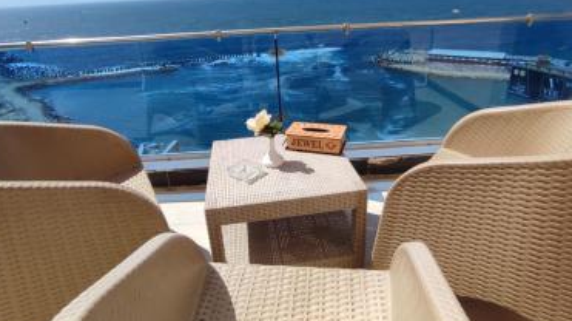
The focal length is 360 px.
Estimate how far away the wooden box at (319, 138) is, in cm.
185.7
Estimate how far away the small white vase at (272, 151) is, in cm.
171.0
